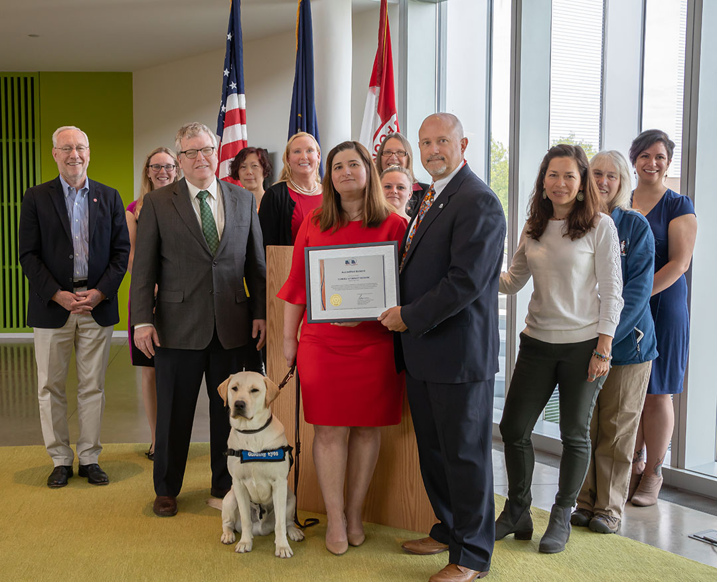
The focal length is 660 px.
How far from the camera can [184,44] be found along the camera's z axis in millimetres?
7992

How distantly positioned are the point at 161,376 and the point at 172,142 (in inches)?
251

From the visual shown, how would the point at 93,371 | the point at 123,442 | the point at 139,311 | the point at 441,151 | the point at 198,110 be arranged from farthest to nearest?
1. the point at 198,110
2. the point at 123,442
3. the point at 93,371
4. the point at 139,311
5. the point at 441,151

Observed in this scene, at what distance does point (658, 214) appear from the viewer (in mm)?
3383

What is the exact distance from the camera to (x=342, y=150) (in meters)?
2.62

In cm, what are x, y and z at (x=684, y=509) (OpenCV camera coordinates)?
(165, 110, 334)

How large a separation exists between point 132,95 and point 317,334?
7828 millimetres

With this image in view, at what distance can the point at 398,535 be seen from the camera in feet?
9.68

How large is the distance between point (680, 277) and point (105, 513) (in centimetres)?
311

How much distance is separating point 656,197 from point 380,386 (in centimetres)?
184

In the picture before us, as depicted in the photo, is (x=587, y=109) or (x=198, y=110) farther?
(x=198, y=110)

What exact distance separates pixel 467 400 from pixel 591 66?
9.84ft

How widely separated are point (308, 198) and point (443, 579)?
1.90m

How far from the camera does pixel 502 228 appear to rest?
2.37 meters

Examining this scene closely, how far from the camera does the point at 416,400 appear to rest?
2.58 m

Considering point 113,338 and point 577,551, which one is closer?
point 577,551

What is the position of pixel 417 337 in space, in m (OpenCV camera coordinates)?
(0.21, 0.17, 2.39)

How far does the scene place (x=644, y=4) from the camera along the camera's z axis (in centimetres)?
401

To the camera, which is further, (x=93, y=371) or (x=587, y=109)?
(x=587, y=109)

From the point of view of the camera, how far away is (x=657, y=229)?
11.0 ft

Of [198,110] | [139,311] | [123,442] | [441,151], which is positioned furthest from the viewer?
[198,110]

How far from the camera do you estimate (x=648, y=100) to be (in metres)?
3.99

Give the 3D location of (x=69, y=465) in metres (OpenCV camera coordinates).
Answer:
(-1.59, 0.96, 3.64)
